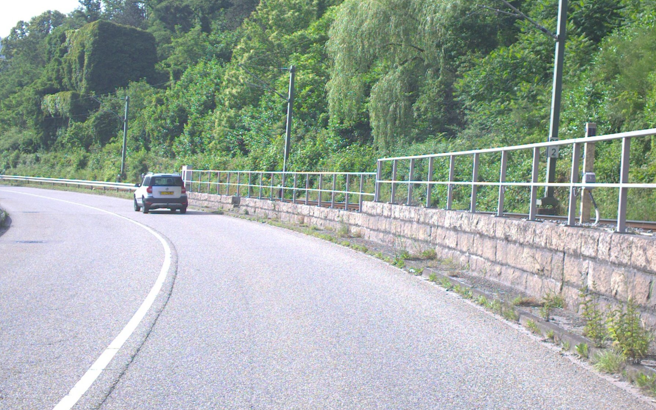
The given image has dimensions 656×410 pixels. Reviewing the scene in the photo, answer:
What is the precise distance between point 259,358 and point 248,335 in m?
1.40

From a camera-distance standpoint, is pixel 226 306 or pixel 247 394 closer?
pixel 247 394

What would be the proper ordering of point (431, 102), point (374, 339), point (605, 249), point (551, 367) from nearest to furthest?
point (551, 367) < point (374, 339) < point (605, 249) < point (431, 102)

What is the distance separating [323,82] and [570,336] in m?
67.0

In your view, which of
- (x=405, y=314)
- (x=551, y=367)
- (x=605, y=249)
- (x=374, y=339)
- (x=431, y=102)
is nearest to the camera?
(x=551, y=367)

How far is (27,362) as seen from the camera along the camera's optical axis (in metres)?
10.3

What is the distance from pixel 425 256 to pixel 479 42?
123ft

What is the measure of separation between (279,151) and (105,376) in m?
67.5

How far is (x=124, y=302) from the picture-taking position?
15585 mm

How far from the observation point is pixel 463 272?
1881 centimetres

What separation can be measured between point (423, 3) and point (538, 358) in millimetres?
52921

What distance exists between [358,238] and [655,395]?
21.3 metres

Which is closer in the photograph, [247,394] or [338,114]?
[247,394]

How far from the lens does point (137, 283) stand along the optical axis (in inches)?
725

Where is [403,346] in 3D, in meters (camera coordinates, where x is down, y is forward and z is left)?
(1.30, 11.62, -0.70)

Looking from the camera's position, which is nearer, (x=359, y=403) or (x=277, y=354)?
(x=359, y=403)

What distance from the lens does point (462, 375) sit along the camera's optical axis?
9874 mm

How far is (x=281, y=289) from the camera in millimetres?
17564

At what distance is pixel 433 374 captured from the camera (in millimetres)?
9879

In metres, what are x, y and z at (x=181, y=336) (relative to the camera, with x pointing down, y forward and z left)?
(1.28, 12.23, 1.43)

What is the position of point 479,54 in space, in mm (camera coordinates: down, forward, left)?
(-6870, 57573, -6960)

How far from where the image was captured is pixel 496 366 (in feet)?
34.0

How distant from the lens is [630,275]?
489 inches
